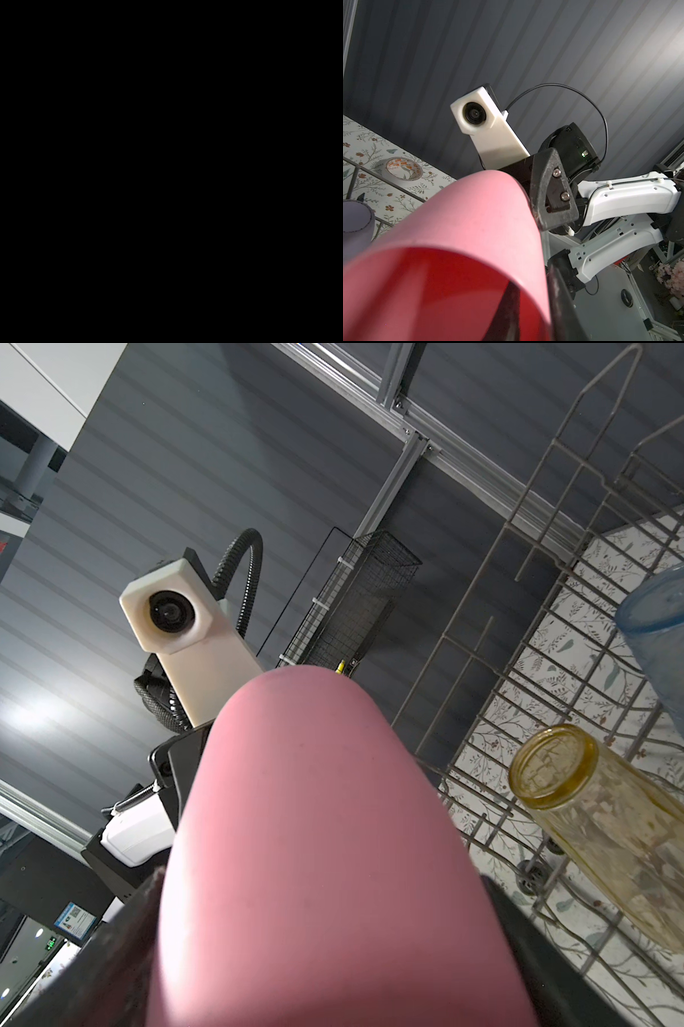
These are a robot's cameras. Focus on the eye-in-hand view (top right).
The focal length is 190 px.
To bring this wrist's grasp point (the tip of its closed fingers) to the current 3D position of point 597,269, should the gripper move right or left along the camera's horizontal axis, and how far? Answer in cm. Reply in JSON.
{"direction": "right", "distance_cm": 17.5}

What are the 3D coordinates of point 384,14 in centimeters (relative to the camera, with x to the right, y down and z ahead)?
(-33.0, -37.8, 53.8)

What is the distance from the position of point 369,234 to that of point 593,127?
1.932 feet

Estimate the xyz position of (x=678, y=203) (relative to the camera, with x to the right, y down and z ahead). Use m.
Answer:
(0.294, 0.054, 0.308)

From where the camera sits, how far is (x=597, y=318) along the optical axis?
0.544 metres

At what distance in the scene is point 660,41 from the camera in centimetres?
47.8

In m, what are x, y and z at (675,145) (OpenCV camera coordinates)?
(0.555, -0.080, 0.592)

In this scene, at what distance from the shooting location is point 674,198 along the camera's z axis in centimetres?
30.6

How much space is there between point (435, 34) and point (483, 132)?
0.497 meters

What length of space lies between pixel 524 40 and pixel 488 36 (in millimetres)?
97

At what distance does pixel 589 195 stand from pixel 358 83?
0.719 metres

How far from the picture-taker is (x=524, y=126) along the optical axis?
619 millimetres

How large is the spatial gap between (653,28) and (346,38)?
82.1 cm

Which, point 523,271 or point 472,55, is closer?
point 523,271

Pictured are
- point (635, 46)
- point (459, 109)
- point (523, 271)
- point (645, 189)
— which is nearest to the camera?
point (523, 271)

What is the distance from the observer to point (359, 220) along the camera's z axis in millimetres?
269

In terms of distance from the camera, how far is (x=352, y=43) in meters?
0.578

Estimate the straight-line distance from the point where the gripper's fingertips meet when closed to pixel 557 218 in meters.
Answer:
0.047

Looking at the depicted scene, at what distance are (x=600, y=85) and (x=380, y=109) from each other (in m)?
0.682

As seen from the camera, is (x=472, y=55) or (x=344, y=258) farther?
(x=472, y=55)

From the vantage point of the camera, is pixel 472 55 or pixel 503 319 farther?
pixel 472 55

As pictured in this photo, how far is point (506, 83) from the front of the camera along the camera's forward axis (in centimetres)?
57.0

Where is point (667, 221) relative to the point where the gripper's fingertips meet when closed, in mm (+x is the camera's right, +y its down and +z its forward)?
(281, 39, 237)

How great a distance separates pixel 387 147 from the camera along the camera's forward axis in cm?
61.5

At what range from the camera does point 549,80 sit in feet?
1.811

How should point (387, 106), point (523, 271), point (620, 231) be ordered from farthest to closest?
1. point (387, 106)
2. point (620, 231)
3. point (523, 271)

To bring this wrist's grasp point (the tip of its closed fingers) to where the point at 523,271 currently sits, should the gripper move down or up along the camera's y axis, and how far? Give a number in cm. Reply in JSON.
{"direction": "up", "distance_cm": 2.0}
